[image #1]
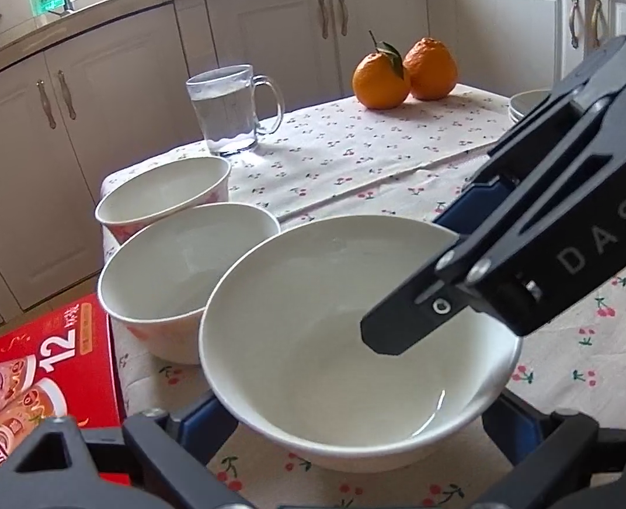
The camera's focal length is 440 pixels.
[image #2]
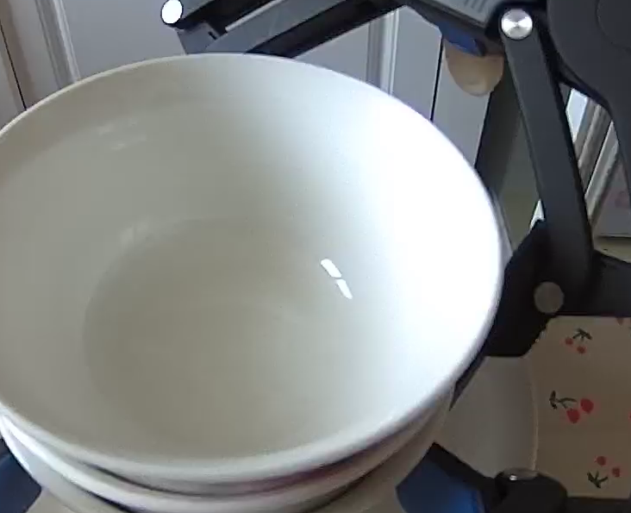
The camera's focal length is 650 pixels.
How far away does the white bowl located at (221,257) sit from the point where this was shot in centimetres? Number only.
16.0
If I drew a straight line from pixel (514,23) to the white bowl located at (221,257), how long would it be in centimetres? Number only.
9.2
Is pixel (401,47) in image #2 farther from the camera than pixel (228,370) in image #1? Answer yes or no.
yes
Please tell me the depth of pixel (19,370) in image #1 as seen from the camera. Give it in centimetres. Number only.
29.2
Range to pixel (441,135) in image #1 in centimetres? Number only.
46.7
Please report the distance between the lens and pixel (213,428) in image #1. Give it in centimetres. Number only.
11.9
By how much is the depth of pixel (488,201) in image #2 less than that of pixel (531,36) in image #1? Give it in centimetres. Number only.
88.1
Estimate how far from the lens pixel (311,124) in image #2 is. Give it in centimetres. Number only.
15.4
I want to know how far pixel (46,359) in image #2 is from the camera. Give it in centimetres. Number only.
12.1
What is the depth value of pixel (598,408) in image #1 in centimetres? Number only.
16.1
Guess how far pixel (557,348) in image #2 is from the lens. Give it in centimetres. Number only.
24.6
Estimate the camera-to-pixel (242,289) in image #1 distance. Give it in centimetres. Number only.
16.4
